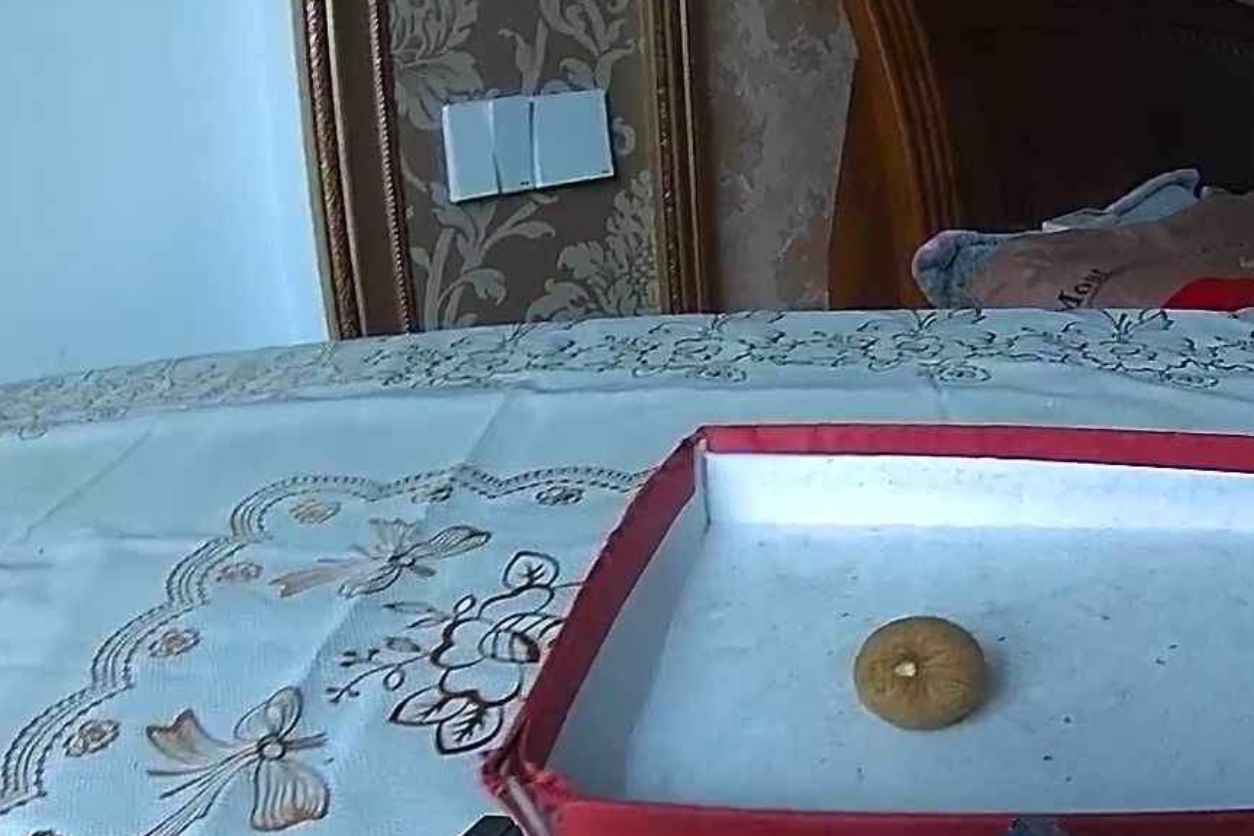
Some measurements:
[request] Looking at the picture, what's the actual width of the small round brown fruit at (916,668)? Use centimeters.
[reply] About 3.2 centimeters
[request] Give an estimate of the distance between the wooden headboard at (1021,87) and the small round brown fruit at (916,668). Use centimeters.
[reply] About 128.8 centimeters
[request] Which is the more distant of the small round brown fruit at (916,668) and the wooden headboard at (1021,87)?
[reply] The wooden headboard
